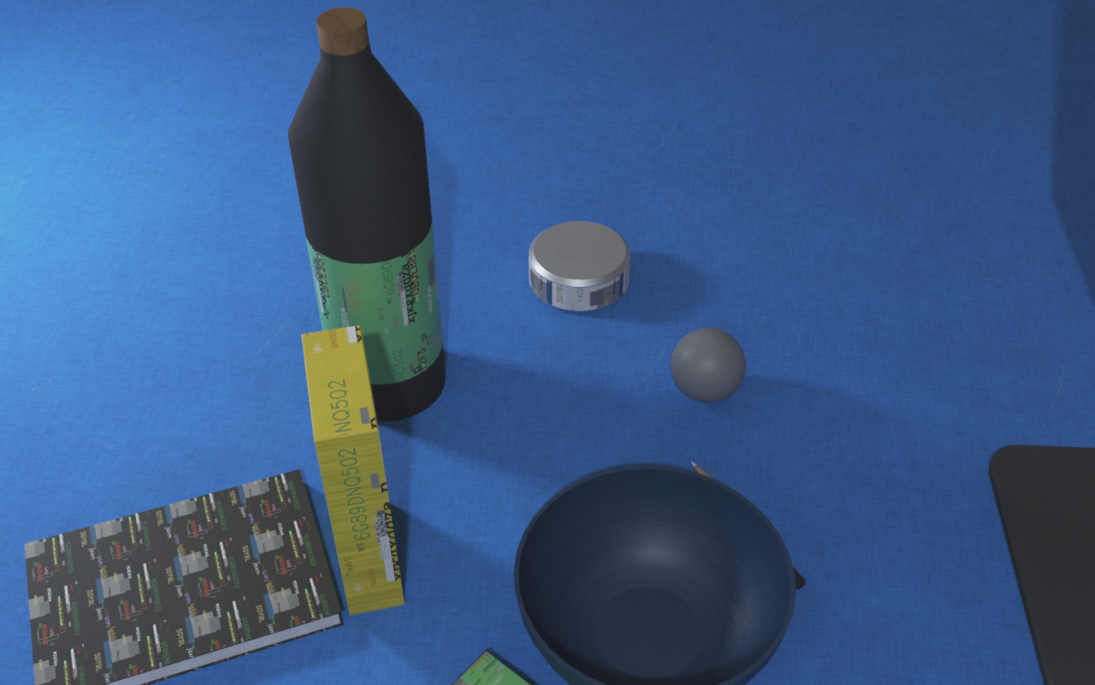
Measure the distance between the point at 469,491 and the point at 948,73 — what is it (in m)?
0.73

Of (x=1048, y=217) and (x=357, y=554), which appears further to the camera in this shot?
(x=1048, y=217)

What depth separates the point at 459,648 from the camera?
0.78m

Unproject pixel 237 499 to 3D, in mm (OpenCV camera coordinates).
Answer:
(-216, 109, 849)

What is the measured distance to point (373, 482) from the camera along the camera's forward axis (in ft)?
2.34

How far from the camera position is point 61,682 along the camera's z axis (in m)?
0.75

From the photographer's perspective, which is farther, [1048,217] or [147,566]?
[1048,217]

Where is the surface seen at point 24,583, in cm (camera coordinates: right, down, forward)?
(-35.0, 16.1, 81.7)

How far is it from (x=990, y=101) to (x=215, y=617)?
0.91m

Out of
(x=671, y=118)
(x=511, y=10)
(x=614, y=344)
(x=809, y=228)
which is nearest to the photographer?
(x=614, y=344)

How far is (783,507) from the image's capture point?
861 millimetres

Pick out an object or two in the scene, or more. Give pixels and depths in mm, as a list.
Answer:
- ball (708, 365): 896 mm
- book (179, 586): 797 mm

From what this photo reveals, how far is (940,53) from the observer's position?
4.281 feet

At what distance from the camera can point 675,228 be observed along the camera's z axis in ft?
3.58

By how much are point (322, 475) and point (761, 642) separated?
0.933 feet

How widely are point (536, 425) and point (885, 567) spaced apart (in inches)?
10.62

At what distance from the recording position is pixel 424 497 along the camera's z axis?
869 millimetres

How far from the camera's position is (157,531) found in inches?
32.67
